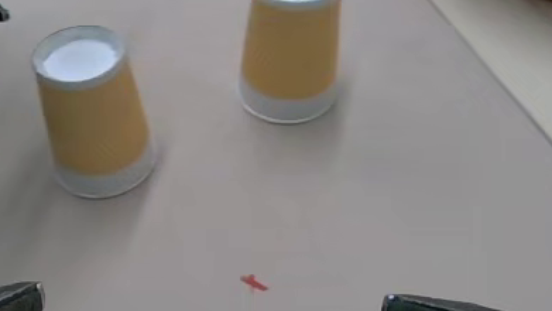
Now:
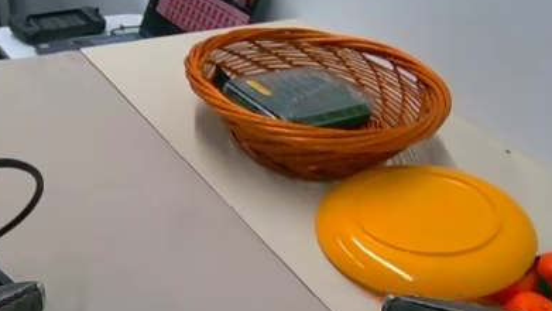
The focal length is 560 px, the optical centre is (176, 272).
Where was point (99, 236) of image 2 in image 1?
hidden
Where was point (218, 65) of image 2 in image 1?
out of view
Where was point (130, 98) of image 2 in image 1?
out of view
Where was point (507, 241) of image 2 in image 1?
out of view
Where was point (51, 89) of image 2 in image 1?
out of view
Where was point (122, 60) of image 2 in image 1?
out of view
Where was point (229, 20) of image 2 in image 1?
out of view
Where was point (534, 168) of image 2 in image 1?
out of view
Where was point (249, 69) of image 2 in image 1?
out of view
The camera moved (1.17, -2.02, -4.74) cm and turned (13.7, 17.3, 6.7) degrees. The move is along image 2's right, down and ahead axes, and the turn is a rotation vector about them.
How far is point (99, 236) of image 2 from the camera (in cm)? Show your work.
Same point in image 1: hidden, so can't triangulate
Depth by eye ≈ 49.9 cm
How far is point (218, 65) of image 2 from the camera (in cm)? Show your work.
Same point in image 1: out of view, so can't triangulate
Depth by eye ≈ 67.4 cm
